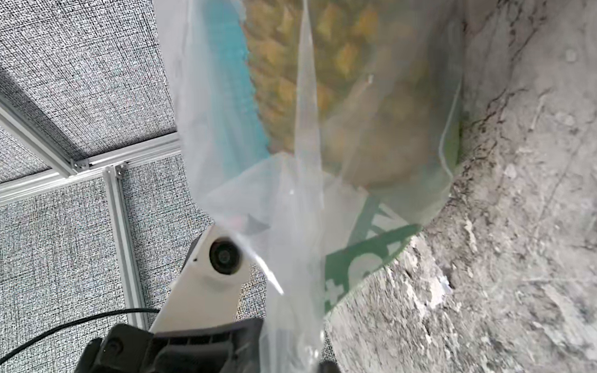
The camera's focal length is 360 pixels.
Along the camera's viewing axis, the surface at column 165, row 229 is 0.855m out.
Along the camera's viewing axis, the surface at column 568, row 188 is 0.148m out.
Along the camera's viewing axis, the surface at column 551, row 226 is 0.161m out.
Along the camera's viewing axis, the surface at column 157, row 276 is 0.818m out.
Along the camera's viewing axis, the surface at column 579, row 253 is 0.152m out.
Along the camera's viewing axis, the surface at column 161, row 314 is 0.179m out.
